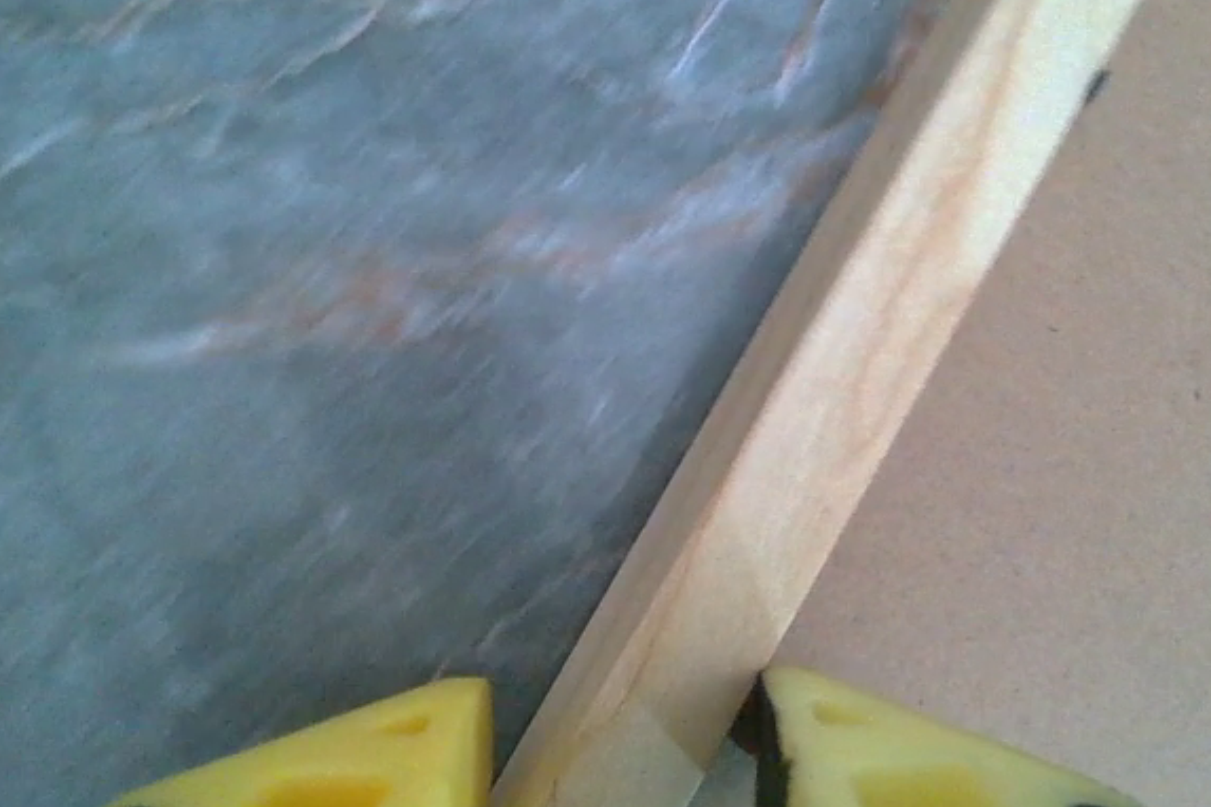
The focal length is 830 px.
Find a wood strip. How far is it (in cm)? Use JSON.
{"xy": [609, 765], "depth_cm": 8.9}
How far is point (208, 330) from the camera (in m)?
0.087
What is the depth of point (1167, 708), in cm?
12.1
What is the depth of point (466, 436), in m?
0.094
